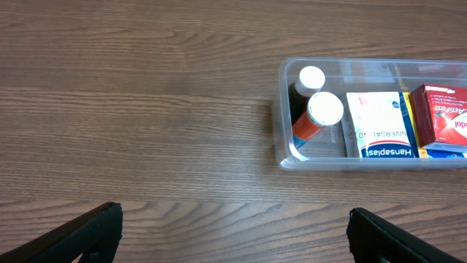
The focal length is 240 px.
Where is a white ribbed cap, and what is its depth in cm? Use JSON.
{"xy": [311, 79], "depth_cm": 26.1}
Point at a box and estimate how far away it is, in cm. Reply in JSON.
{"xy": [438, 101], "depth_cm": 31.9}
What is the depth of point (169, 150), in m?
0.340
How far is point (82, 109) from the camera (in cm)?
35.1
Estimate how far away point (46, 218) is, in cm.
30.0
